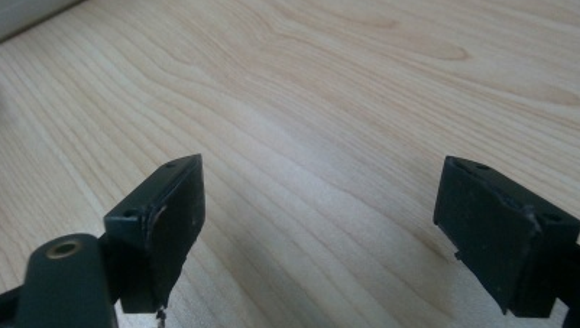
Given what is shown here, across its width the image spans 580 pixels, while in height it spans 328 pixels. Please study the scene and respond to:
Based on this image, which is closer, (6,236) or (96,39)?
(6,236)

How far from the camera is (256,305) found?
0.101 metres

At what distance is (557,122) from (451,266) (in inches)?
3.17

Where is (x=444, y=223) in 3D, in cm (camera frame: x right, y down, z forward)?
(4.9, 1.9, 10.0)

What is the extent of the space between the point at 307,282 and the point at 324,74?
0.100 meters

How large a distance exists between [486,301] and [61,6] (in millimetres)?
288

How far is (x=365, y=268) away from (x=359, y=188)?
30 mm

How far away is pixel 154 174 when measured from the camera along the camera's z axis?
0.081 metres

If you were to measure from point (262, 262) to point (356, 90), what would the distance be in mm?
90

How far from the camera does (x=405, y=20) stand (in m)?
0.175

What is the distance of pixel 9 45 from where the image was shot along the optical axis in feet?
0.651

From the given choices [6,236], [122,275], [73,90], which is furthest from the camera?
[73,90]

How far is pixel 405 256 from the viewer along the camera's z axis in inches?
4.12

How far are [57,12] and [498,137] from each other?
276 millimetres

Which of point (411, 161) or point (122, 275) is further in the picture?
point (411, 161)

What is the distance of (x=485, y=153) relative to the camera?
0.123 m

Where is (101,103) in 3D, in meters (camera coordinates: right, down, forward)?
(-0.097, -0.032, 0.161)

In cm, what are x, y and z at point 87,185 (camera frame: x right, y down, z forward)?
(-8.7, 0.9, 13.4)

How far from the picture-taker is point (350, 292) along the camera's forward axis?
0.329 feet

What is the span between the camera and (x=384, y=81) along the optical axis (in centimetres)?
15.0

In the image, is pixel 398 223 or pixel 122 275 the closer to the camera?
pixel 122 275

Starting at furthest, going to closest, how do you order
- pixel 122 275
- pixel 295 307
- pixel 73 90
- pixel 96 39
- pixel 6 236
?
1. pixel 96 39
2. pixel 73 90
3. pixel 6 236
4. pixel 295 307
5. pixel 122 275

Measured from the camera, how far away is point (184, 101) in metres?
0.156
